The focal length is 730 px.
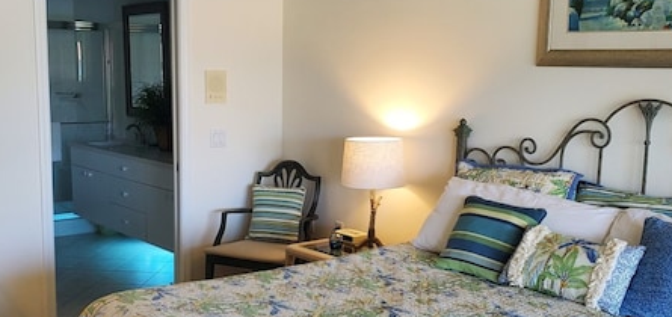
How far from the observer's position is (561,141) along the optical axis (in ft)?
10.9

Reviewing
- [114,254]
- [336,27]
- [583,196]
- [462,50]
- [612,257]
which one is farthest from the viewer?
[114,254]

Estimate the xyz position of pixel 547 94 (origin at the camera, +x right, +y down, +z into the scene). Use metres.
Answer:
(0.95, -0.29, 3.35)

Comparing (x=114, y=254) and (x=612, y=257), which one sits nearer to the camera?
(x=612, y=257)

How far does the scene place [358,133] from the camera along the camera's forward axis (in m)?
4.31

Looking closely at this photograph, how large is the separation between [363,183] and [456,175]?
51 cm

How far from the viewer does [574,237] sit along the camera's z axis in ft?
9.33

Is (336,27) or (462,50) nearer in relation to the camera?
(462,50)

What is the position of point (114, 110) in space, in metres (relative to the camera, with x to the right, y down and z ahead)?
(-2.03, -0.44, 6.65)

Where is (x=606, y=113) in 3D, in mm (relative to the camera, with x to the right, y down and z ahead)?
(1141, -187, 3158)

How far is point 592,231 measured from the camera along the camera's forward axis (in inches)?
113

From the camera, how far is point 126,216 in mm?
5769

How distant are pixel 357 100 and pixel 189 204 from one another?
1.21 meters

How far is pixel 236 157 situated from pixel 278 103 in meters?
0.47

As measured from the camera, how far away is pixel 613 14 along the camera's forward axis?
312cm

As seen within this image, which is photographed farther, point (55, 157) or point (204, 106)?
point (55, 157)

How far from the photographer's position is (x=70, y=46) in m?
6.44

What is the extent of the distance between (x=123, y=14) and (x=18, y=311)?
10.6 feet

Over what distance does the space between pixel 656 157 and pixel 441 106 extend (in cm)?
112

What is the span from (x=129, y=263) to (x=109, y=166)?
862 millimetres

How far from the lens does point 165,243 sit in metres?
5.39

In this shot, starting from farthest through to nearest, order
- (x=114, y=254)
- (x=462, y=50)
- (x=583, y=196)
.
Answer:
(x=114, y=254)
(x=462, y=50)
(x=583, y=196)

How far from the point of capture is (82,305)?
4.55 m
